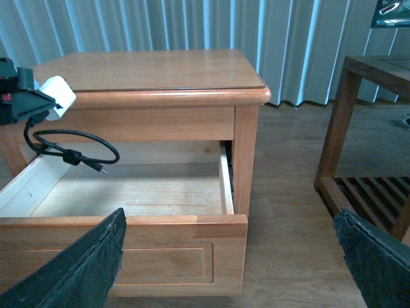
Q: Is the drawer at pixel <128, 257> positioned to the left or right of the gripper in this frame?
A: Left, as far as I can tell.
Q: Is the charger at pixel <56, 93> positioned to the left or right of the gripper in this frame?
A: Left, as far as I can tell.
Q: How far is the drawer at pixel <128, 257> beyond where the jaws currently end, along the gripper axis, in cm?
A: 12.9 centimetres in the pointing direction.
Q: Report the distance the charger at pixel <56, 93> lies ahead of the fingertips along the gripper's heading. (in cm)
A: The charger at pixel <56, 93>: 22.8 centimetres.
